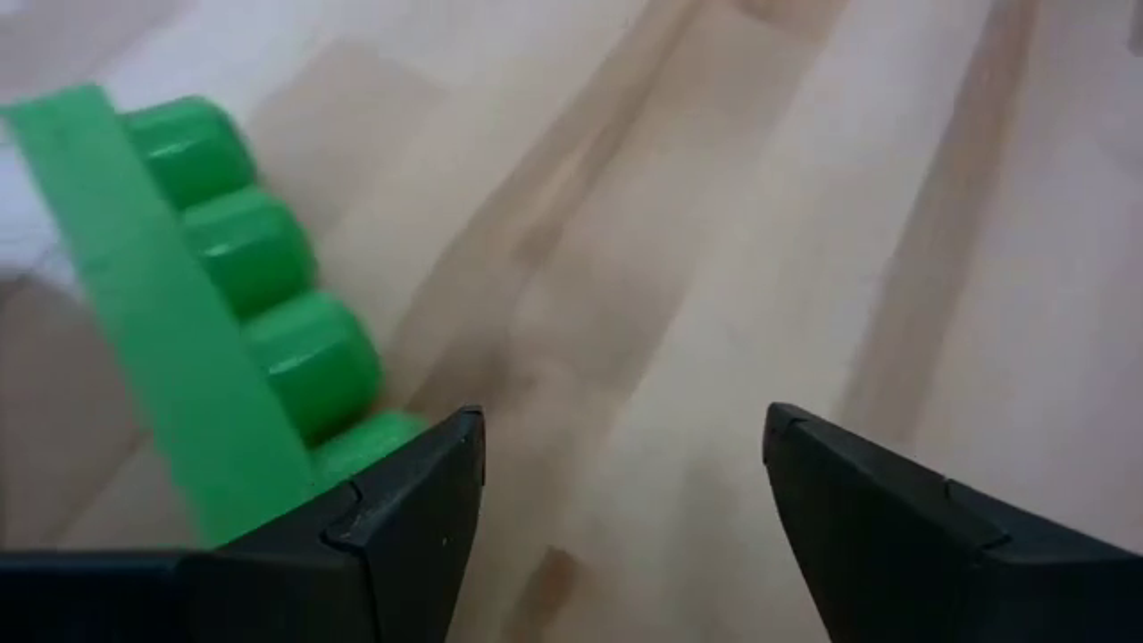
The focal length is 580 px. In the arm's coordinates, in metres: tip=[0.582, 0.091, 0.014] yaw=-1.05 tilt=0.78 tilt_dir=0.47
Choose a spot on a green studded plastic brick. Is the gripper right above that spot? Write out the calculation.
Green studded plastic brick: at (243, 349)
Going straight down, the gripper lands at: (610, 466)
Error right in the image ~ -0.076 m
Error up in the image ~ 0.015 m
Image right, in the arm's axes = (cos(yaw), sin(yaw)) = (cos(-1.05), sin(-1.05)) = (0.498, -0.867)
Image up, in the arm's axes = (-sin(yaw), cos(yaw)) = (0.867, 0.498)
Move = error right * image right + error up * image up = -0.076 * (0.498, -0.867) + 0.015 * (0.867, 0.498) = (-0.025, 0.073) m
Target = tip + move = (0.582, 0.091) + (-0.025, 0.073) = (0.557, 0.164) m
Distance to move = sqrt((-0.025)**2 + 0.073**2) = 0.077 m
Lined up (within 0.02 m)? 0.077 >= 0.02, so no
